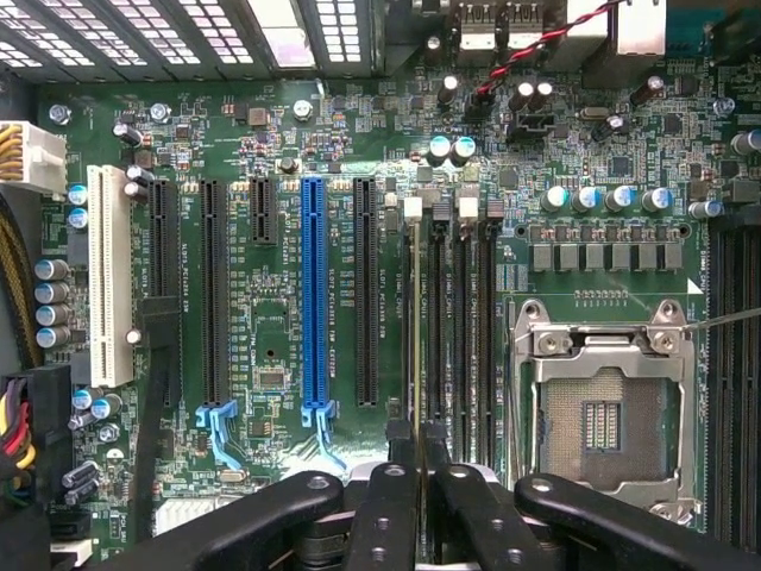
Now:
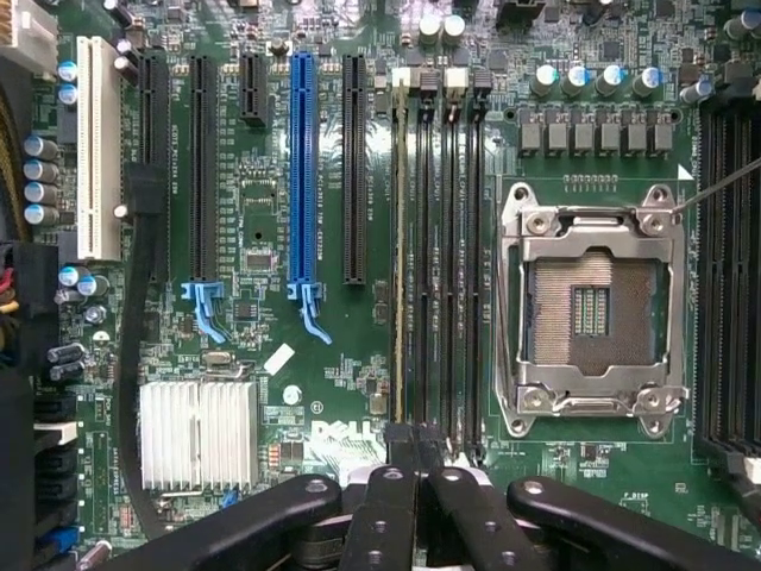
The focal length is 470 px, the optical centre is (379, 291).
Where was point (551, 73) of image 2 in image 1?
[561, 194]
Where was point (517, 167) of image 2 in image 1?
[529, 283]
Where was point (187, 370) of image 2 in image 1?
[201, 487]
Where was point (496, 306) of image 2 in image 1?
[508, 421]
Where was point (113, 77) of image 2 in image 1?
[123, 201]
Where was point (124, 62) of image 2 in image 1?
[134, 188]
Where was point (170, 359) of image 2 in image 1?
[185, 476]
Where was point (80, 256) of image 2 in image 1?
[93, 384]
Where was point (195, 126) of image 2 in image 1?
[206, 249]
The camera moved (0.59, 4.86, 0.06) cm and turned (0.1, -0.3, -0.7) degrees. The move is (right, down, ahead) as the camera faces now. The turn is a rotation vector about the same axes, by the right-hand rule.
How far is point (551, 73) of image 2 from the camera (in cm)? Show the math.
In image 1: (561, 194)
Lens distortion: small
Corrected for the turn = (561, 194) rotated by (-0.1, 0.3, 0.7) degrees = (565, 197)
Parallax in y = 197 - 73 = 124 px
Pixels from centre = 197 - 291 = -94 px
Depth = (focal length * move down - pixels from centre * move ahead) / parallax = (470 * 4.86 - (-94) * 0.06) / 124 = (2284.2 - (-5.64)) / 124 = 2289.84 / 124 = 18.5 cm
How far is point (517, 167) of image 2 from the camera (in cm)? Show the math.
In image 1: (529, 283)
Lens distortion: small
Corrected for the turn = (529, 283) rotated by (-0.1, 0.3, 0.7) degrees = (532, 286)
Parallax in y = 286 - 167 = 119 px
Pixels from centre = 286 - 291 = -5 px
Depth = (focal length * move down - pixels from centre * move ahead) / parallax = (470 * 4.86 - (-5) * 0.06) / 119 = (2284.2 - (-0.3)) / 119 = 2284.5 / 119 = 19.2 cm
